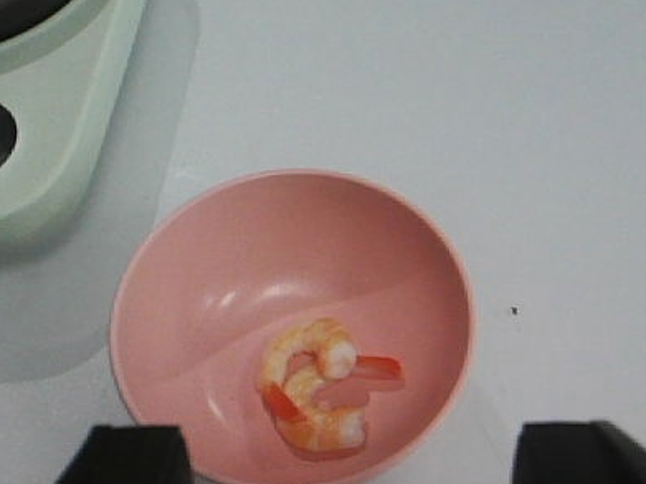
Question: How far is it from the shrimp at column 314, row 384 over to the spot at pixel column 174, row 314?
1) 0.06 m
2) 0.04 m
Answer: 1) 0.06 m

Question: What's the camera depth reading for the pink bowl at column 205, row 303?
1) 0.33 m
2) 1.34 m
3) 0.67 m
4) 2.68 m
Answer: 1) 0.33 m

Question: what's the real distance the pink bowl at column 205, row 303 to the spot at pixel column 273, row 215
1) 0.10 m
2) 0.05 m
Answer: 2) 0.05 m

Question: Camera-to-spot at pixel column 255, row 177 range?
1) 0.56 m
2) 0.32 m
Answer: 2) 0.32 m

Question: Where along the depth axis is the shrimp at column 314, row 384, counting from the camera?
1) 0.68 m
2) 0.32 m
3) 1.44 m
Answer: 2) 0.32 m

